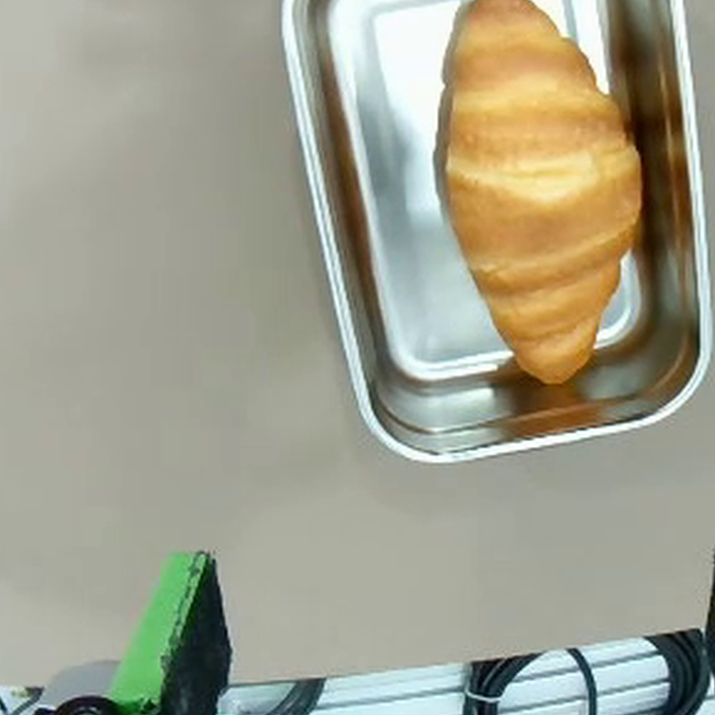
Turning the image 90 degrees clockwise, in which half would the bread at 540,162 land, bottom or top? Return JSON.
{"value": "bottom"}
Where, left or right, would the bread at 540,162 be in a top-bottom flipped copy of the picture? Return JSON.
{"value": "right"}
